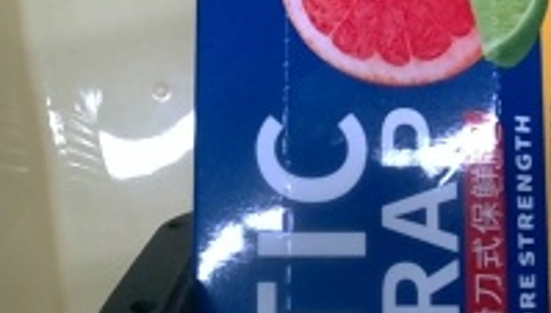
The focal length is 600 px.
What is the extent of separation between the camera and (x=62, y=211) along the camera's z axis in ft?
1.131

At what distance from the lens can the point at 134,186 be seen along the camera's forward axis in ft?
1.149

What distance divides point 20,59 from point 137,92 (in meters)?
0.063

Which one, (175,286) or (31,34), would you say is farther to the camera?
(31,34)

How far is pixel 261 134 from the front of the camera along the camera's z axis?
8.3 cm

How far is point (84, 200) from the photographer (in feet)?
1.138

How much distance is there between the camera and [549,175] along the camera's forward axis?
0.081 meters

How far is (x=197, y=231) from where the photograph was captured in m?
0.082

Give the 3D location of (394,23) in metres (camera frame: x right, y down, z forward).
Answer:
(0.017, -0.018, 0.085)

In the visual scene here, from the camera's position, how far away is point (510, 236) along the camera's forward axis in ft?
0.262

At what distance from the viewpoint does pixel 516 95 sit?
3.28 inches

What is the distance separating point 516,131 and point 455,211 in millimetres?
14

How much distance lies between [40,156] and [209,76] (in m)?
0.282

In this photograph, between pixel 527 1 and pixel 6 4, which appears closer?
pixel 527 1

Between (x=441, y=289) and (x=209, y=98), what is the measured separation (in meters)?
0.041

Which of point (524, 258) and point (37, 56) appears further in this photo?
point (37, 56)

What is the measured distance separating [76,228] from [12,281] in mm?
66

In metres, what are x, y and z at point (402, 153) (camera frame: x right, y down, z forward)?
(0.018, 0.000, 0.082)

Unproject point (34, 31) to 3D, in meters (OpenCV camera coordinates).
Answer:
(-0.134, -0.069, 0.353)

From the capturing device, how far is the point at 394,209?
8.1cm
